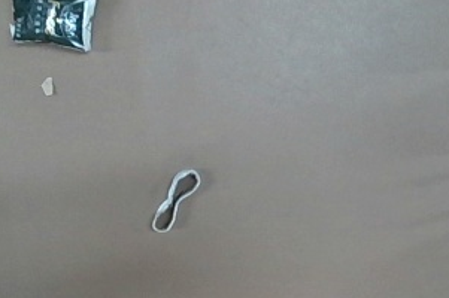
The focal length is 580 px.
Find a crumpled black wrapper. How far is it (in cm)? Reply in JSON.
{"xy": [51, 17], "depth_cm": 54.2}
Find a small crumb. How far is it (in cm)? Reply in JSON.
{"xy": [49, 84], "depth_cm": 57.6}
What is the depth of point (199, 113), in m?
0.586
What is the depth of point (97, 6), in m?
0.562
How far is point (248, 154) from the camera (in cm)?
59.5
